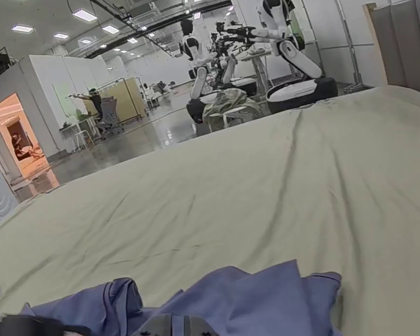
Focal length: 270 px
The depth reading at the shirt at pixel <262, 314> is 8.2 inches.
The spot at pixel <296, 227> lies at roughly 15.2 inches from the camera.
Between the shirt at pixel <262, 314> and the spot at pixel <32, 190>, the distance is 214.3 inches.
